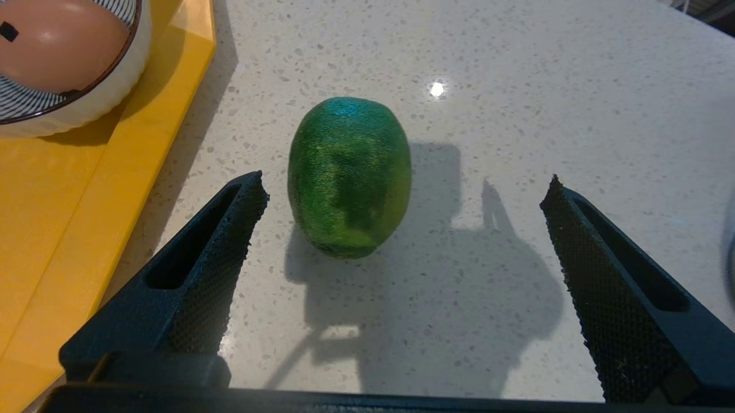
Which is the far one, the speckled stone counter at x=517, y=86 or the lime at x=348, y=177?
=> speckled stone counter
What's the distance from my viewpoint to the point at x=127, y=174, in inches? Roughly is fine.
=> 7
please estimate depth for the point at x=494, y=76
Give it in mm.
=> 260
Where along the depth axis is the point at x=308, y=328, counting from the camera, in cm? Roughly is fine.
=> 21
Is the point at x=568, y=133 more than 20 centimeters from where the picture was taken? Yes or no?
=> Yes
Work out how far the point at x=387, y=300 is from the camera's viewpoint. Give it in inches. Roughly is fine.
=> 9
